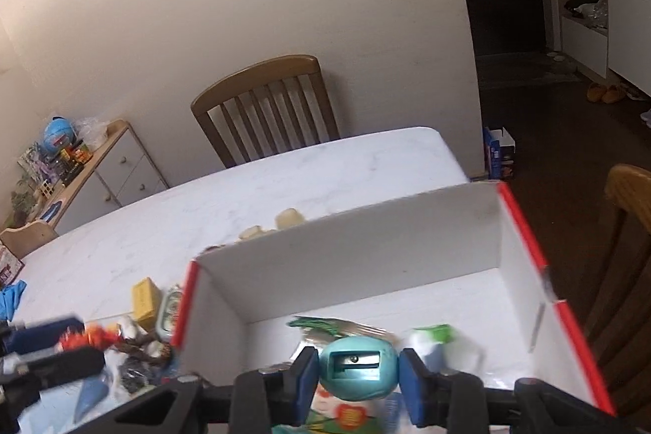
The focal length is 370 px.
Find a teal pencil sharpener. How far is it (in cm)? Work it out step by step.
Pixel: (358, 369)
Edges: (358, 336), (358, 401)
Span in the image = 401 - 336 = 65 px
Actual span ≈ 2.6 cm
Depth = focal length × actual span / span in the image = 370 × 2.6 / 65 = 14.8 cm
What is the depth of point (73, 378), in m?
0.133
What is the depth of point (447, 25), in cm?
102.2
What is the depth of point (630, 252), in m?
1.114
